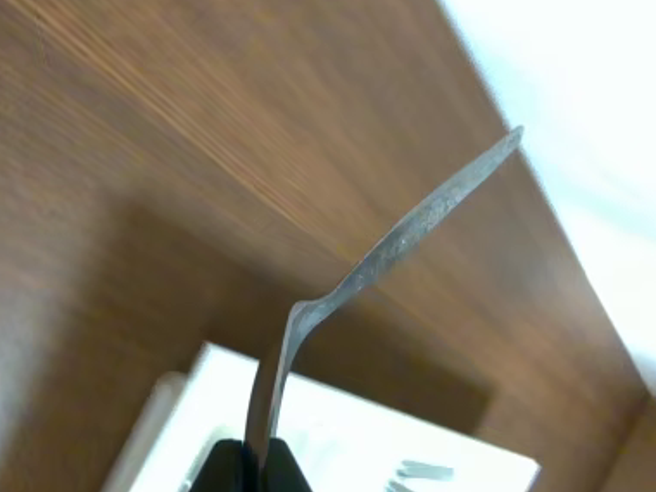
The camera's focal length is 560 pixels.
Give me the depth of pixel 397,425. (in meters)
0.32
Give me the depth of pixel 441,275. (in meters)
0.41
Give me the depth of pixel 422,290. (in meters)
0.40
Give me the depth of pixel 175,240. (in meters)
0.24
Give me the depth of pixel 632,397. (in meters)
0.93
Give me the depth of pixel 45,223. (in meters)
0.20
